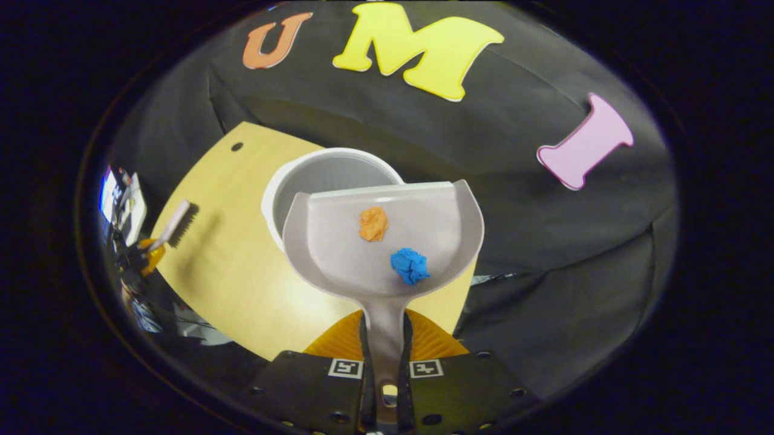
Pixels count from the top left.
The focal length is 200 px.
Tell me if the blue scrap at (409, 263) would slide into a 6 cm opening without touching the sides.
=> yes
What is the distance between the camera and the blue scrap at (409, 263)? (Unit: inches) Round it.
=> Depth: 7 in.
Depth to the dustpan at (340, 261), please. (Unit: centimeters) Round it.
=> Estimated at 18 cm.
